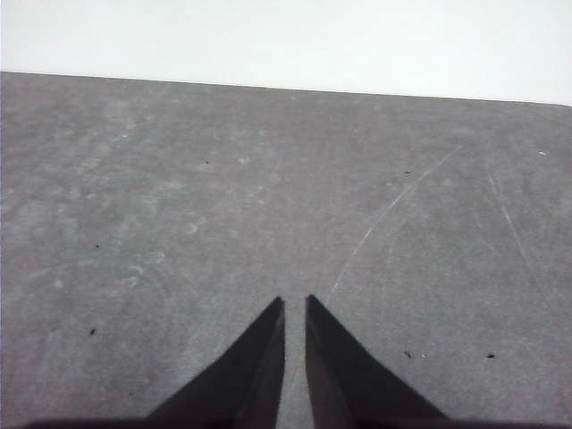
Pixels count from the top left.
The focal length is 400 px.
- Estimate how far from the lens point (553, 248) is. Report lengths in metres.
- That's 0.355 metres.
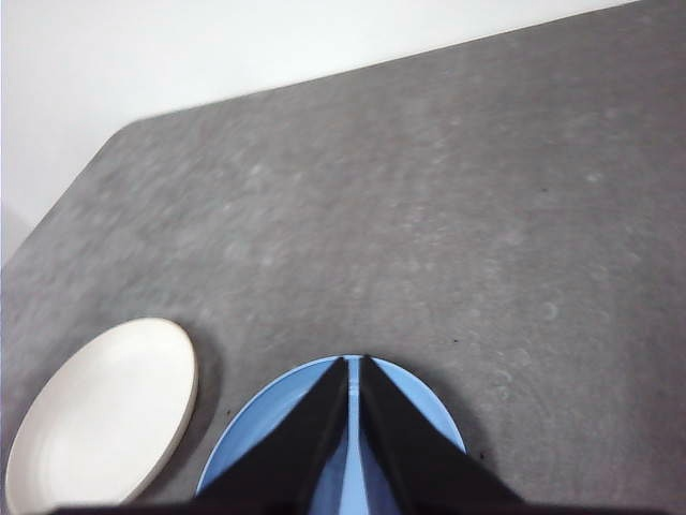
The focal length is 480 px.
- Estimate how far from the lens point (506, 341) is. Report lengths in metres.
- That's 0.356 metres.
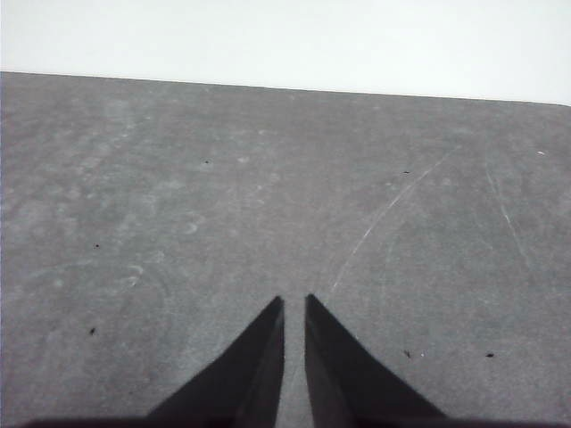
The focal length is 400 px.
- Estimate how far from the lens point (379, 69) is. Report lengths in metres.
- That's 0.669 metres.
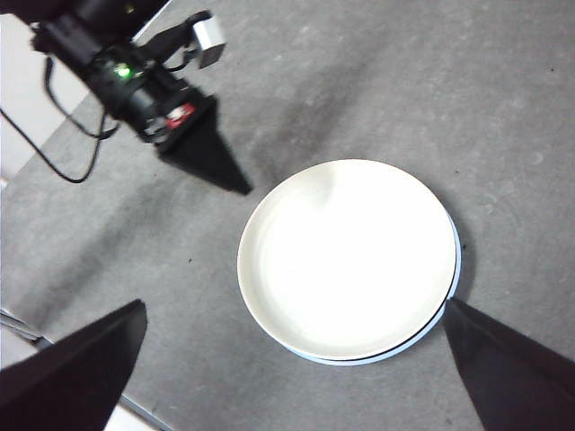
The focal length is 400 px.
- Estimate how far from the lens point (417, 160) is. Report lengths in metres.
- That's 0.440 metres.
